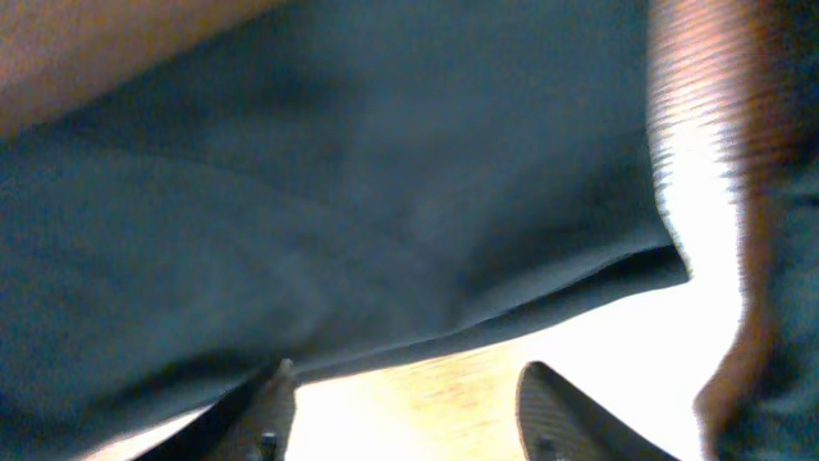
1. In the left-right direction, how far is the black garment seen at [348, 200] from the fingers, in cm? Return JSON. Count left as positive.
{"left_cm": 2.4}
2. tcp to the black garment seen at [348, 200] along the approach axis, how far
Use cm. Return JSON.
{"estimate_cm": 8.7}
